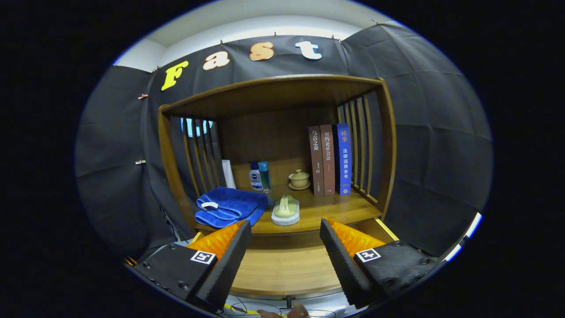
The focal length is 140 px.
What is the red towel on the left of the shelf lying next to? The towel is blue, not red, and it lies near some upright bottles or containers.
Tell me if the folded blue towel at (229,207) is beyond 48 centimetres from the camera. No.
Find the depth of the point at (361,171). About 42.7 centimetres.
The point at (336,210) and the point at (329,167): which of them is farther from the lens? The point at (329,167).
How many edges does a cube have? A cube has twelve edges.
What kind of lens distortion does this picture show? Strong fisheye curvature with black corners
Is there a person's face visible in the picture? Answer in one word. No
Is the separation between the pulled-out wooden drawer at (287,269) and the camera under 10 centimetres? No.
